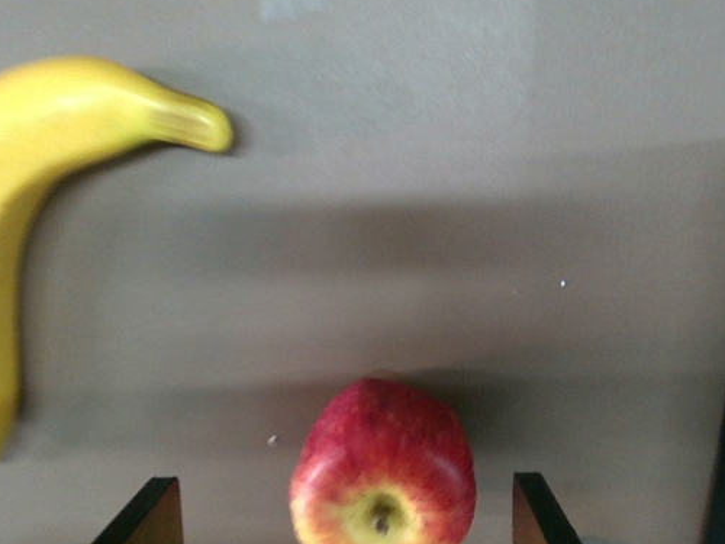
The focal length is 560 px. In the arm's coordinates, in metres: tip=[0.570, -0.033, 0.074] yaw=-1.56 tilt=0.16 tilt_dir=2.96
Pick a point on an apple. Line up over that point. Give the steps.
Apple: pixel (384, 488)
Spot straight below the gripper: (359, 430)
Offset right in the picture ≈ 0.009 m
Offset up in the picture ≈ -0.017 m
Picture right, in the arm's axes = (cos(yaw), sin(yaw)) = (cos(-1.56), sin(-1.56)) = (0.011, -1.000)
Picture up, in the arm's axes = (-sin(yaw), cos(yaw)) = (1.000, 0.011)
Move = offset right · picture right + offset up · picture up = 0.009 · (0.011, -1.000) + (-0.017) · (1.000, 0.011) = (-0.017, -0.009) m
Target = tip + move = (0.570, -0.033) + (-0.017, -0.009) = (0.553, -0.042) m
Length of the move = √((-0.017)² + (-0.009)²) = 0.019 m
Lined up already (within 0.02 m)? 0.019 < 0.02, so yes
